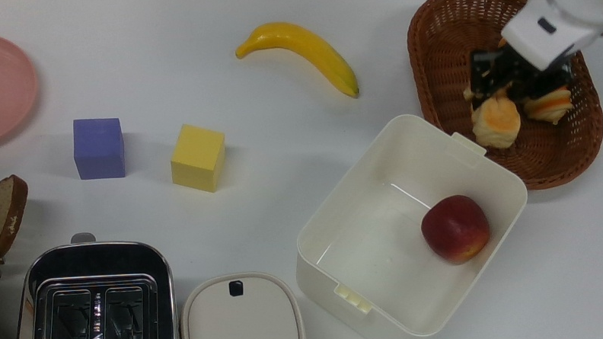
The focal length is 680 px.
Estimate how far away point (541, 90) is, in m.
0.882
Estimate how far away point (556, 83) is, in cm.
86.7
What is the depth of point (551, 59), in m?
0.720
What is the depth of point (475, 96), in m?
0.916
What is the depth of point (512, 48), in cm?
81.1
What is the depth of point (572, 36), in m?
0.722
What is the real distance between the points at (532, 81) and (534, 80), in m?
0.006
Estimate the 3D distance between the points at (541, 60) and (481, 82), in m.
0.165
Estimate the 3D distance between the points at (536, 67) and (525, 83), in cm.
6.3
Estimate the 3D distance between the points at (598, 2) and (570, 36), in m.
0.041
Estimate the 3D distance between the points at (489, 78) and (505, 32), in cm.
16.5
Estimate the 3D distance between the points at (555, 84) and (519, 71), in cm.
6.5
